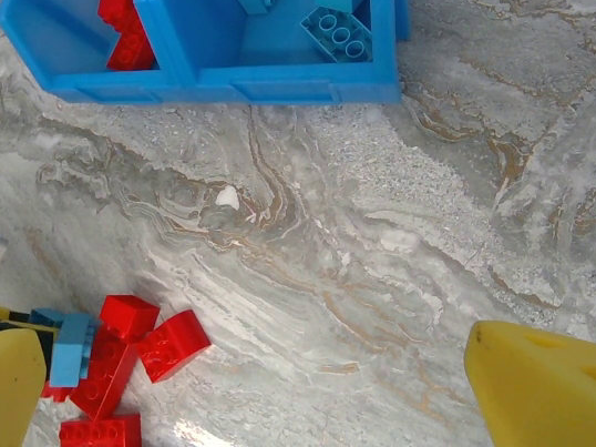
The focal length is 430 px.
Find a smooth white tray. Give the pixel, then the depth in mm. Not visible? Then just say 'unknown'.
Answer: unknown
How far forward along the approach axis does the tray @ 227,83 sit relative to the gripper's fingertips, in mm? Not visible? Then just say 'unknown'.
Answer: 238 mm.
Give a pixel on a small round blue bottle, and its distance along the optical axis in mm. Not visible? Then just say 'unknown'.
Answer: unknown
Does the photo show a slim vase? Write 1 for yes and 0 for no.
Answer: 0
